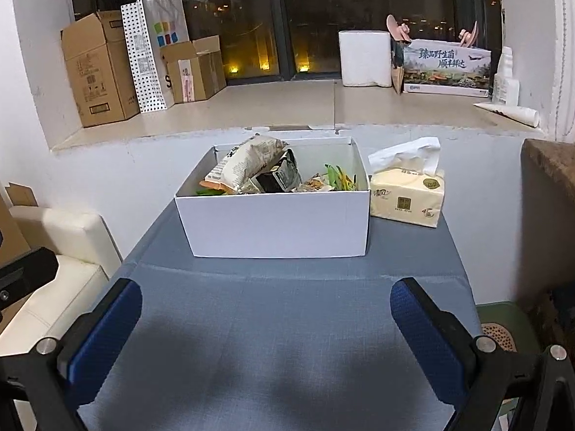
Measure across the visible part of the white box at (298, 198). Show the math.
True size ~ 28.0 cm
Opposite edges: (175, 202), (369, 196)
Size in pixels = sqrt((369 - 175)**2 + (202 - 196)**2) = 194 px
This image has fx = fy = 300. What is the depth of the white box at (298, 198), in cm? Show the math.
Depth = focal length * true size / size in pixels = 300 * 28.0 / 194 = 43.3 cm
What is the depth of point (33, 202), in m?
1.016
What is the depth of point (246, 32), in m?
1.046
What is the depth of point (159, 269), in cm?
48.2
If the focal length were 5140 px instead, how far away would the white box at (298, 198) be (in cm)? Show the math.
Depth = focal length * true size / size in pixels = 5140 * 28.0 / 194 = 741.9 cm
